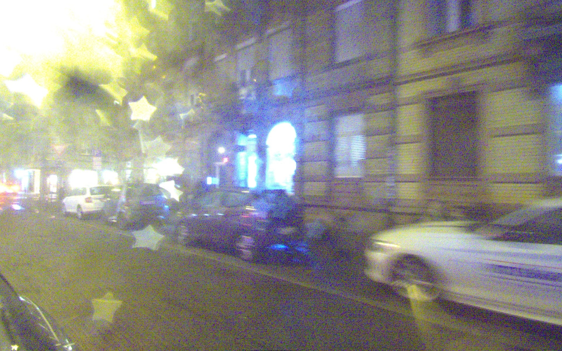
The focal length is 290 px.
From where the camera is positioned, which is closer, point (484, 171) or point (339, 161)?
point (484, 171)

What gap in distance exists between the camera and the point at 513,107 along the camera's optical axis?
22.0 feet

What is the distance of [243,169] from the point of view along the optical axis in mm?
13307

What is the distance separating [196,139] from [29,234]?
784cm

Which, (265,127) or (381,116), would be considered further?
(265,127)

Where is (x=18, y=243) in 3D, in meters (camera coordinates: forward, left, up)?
(7.19, 6.35, -1.65)

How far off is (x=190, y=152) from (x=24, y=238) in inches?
323

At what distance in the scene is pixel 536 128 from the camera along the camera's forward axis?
6.41m

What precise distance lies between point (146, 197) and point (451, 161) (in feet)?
31.0

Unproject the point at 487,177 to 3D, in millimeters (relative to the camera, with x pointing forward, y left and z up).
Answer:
(7005, -5051, -62)

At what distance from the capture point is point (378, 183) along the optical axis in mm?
8766

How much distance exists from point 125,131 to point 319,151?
1596 centimetres

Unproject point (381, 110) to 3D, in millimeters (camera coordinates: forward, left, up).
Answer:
(8691, -3126, 1849)

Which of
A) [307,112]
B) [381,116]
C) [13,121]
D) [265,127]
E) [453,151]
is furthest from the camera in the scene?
[13,121]

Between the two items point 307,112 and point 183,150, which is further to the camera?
point 183,150

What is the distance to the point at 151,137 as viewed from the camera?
18191mm

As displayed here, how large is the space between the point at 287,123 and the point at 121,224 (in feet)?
22.0

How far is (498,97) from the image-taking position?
691cm

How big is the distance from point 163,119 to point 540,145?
1672cm

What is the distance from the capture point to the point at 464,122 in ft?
24.5

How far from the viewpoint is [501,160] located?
681 cm

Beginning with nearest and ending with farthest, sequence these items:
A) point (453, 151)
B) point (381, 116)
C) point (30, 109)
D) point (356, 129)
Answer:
point (453, 151) < point (381, 116) < point (356, 129) < point (30, 109)

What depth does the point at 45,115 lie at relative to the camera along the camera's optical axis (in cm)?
3715
